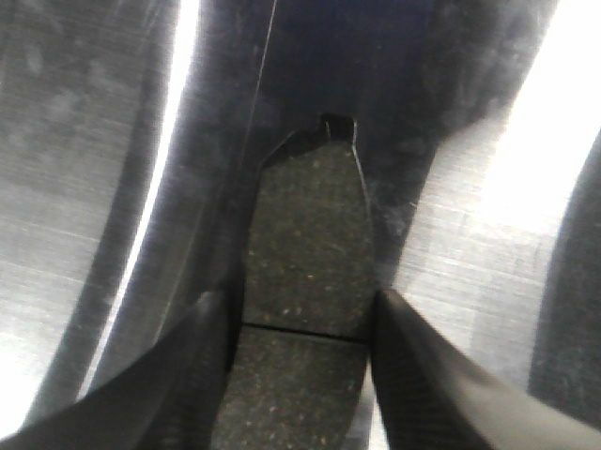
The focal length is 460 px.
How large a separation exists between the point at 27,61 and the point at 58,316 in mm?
67

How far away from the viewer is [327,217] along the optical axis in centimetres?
11.2

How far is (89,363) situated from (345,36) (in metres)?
0.110

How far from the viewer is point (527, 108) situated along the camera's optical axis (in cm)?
12.3

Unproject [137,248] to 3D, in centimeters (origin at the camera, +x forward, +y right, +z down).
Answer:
(12.3, -4.3, 1.0)

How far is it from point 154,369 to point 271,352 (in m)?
0.037

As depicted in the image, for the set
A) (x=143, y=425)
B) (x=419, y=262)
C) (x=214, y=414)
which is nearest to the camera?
(x=143, y=425)

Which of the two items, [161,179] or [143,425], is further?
[161,179]

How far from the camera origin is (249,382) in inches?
4.43

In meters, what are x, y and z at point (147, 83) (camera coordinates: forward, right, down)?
(0.122, -0.040, -0.033)

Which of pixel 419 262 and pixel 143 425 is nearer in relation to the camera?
pixel 143 425

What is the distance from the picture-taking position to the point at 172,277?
0.124 metres

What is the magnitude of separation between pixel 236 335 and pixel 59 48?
8.7 centimetres

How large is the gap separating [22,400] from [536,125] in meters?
0.156

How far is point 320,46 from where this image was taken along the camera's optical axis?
4.79 inches

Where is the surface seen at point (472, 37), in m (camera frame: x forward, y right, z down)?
(0.122, 0.045, -0.045)

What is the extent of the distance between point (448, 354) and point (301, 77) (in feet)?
0.250

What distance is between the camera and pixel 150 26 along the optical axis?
121mm

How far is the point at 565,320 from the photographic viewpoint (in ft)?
0.416

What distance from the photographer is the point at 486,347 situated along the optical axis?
4.94 inches

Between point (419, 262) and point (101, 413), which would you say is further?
point (419, 262)

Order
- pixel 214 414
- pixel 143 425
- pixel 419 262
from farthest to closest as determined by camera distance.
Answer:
pixel 419 262
pixel 214 414
pixel 143 425

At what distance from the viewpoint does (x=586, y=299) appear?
0.127m
